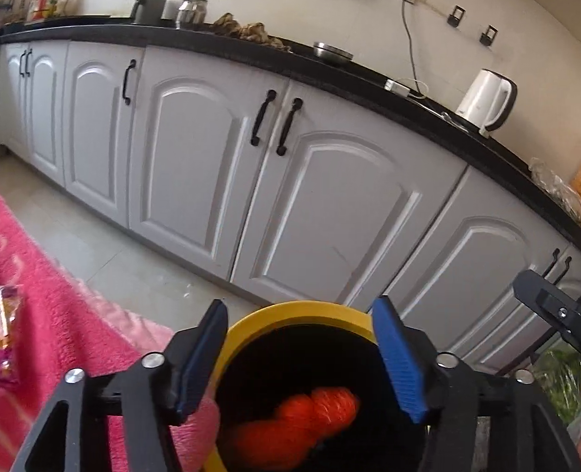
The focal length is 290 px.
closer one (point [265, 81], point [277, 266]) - Point [265, 81]
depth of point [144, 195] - 75.9 cm
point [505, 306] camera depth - 60.8 cm
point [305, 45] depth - 90.0 cm
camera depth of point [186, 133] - 61.9 cm
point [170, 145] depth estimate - 64.7 cm
